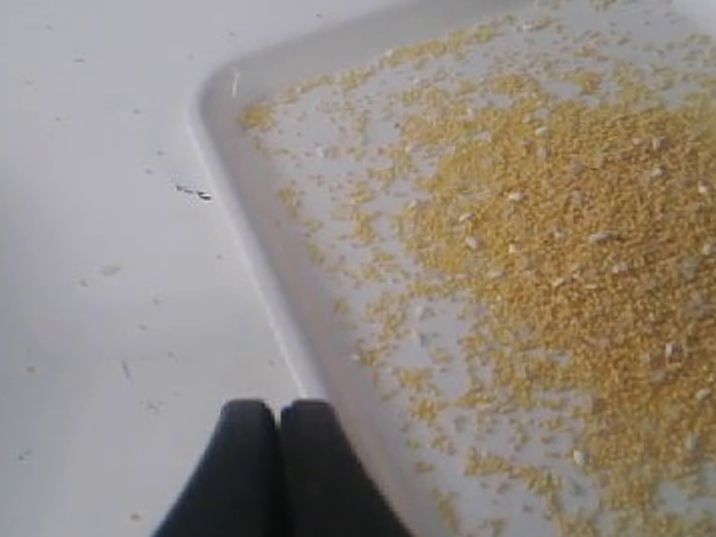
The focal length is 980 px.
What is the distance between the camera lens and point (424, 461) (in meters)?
0.25

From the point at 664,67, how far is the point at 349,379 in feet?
0.52

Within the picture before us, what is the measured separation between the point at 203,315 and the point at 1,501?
0.245 feet

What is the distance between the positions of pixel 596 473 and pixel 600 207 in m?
0.08

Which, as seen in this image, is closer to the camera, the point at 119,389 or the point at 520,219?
the point at 119,389

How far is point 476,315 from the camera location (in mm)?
278

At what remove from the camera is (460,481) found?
0.25 metres

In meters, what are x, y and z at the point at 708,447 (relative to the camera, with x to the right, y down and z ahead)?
(0.083, 0.042, 0.249)

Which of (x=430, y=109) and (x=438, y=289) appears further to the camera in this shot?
(x=430, y=109)

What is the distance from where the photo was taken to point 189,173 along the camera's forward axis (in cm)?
32.7

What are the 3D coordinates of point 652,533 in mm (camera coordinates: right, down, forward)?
(66, 60, 238)

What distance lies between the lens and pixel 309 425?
108mm

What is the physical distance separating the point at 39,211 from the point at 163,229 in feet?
0.15

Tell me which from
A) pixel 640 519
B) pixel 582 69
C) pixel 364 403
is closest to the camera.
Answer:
pixel 640 519

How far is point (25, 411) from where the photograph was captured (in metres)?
0.27

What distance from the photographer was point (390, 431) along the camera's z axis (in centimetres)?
25.8

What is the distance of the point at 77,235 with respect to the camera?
1.024ft
